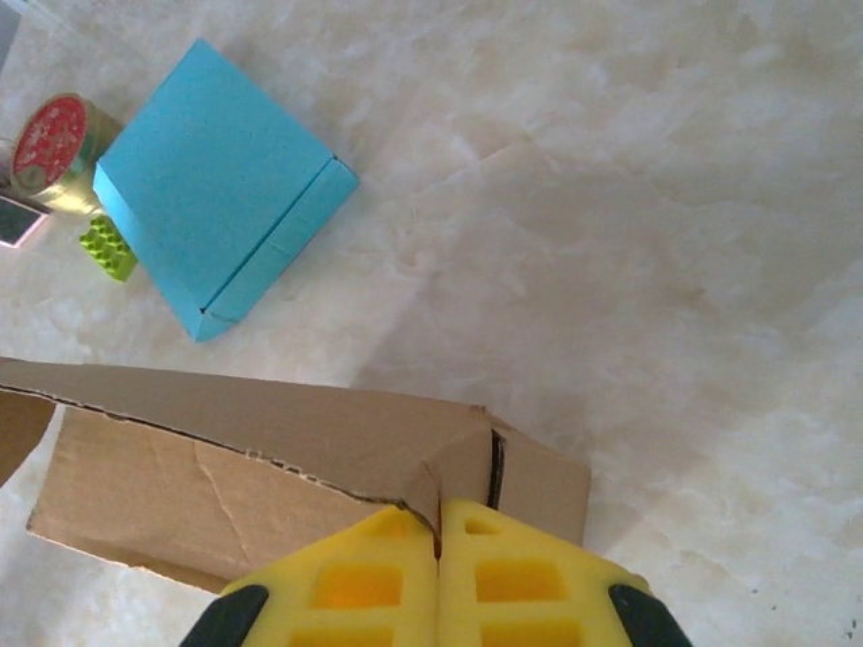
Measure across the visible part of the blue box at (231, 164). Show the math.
Actual span ≈ 14.8 cm
Edge pixels: (144, 265), (281, 109)
Apparent span = √((281 - 144)² + (265 - 109)²) = 208 px
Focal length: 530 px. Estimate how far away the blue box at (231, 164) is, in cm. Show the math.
Depth = focal length · actual span / apparent span = 530 · 14.8 / 208 = 37.7 cm
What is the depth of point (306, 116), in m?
0.382
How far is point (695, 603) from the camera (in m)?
0.219
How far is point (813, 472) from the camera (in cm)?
21.4
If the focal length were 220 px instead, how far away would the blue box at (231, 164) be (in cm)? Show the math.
Depth = focal length · actual span / apparent span = 220 · 14.8 / 208 = 15.7 cm
